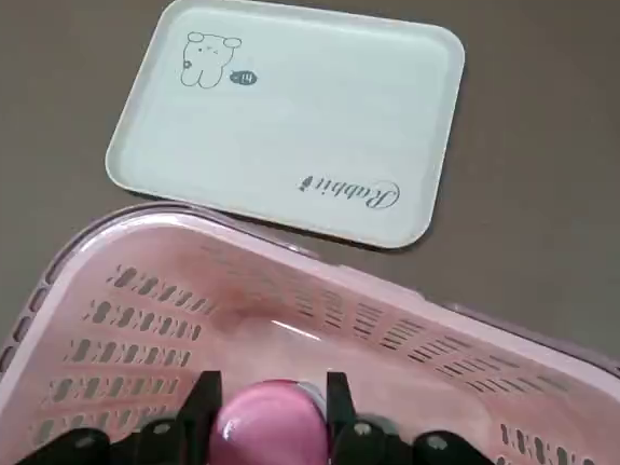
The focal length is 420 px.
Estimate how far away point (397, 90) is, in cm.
38.9
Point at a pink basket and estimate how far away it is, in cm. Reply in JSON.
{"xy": [167, 293], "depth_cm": 27.1}
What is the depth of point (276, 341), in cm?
34.8
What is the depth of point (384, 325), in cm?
23.5
